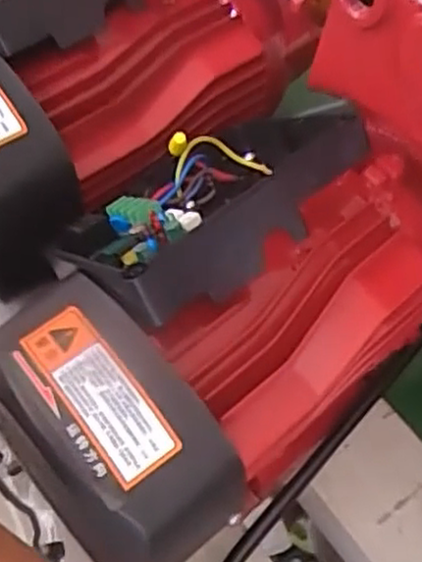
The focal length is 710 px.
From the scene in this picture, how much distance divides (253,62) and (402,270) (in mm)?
128

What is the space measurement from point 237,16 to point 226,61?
2.8 cm

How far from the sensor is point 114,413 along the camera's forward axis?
0.247 metres

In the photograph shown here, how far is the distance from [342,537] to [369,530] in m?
0.013

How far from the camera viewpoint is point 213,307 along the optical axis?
26.9 centimetres

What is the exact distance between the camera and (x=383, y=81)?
0.296 meters

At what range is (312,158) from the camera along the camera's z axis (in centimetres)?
28.2

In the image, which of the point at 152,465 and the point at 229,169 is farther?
the point at 229,169

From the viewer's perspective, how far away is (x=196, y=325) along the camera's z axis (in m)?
0.271

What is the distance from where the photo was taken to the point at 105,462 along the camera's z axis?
240 mm

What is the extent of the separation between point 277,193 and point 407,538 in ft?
0.621

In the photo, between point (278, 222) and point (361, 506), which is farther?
point (361, 506)

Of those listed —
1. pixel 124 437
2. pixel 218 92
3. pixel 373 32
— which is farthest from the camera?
pixel 218 92

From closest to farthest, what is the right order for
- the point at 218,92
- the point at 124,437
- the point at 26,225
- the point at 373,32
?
the point at 124,437 < the point at 373,32 < the point at 26,225 < the point at 218,92

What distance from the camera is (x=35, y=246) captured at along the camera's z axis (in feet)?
1.004

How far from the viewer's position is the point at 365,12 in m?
0.270

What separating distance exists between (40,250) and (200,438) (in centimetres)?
11.0

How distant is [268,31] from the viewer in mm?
377

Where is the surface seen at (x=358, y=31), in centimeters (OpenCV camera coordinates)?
(5.7, -9.7, 27.7)

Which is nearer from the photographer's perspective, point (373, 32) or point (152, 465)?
point (152, 465)

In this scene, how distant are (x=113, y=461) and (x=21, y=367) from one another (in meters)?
0.048

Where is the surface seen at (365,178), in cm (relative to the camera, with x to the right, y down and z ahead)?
(6.5, -4.3, 30.2)

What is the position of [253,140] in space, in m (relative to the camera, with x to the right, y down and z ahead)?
(0.020, -0.068, 0.342)
